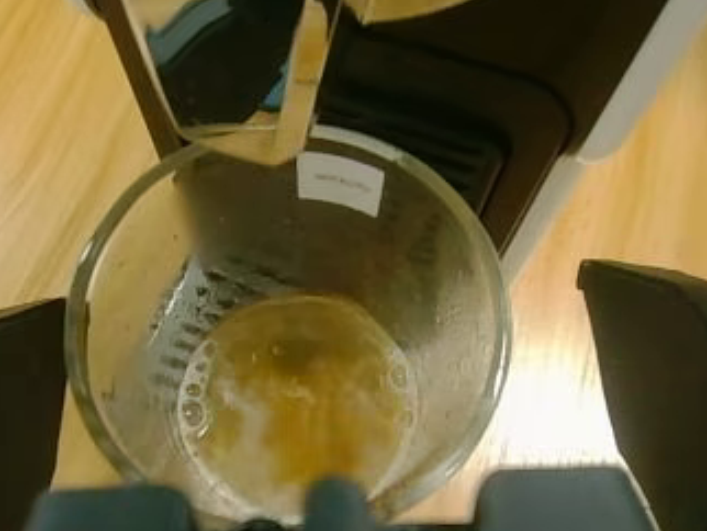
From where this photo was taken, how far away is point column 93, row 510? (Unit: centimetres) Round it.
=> 5 centimetres from the camera.
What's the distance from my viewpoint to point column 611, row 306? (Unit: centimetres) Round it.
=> 11 centimetres, roughly.
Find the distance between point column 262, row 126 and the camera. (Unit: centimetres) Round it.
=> 8 centimetres from the camera.
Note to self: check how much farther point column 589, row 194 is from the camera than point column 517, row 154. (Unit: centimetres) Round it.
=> Estimated 13 centimetres.
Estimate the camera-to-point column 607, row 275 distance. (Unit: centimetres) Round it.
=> Maybe 11 centimetres.
